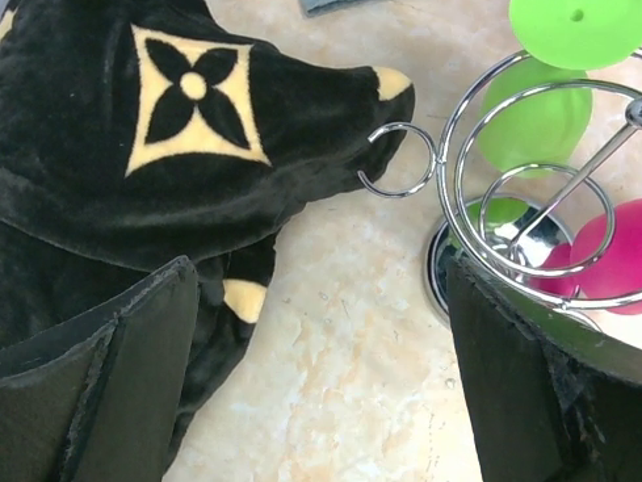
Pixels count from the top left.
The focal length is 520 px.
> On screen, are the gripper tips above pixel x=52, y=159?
no
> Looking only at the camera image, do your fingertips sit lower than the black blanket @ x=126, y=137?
yes
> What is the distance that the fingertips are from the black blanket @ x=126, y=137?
approximately 27.6 cm
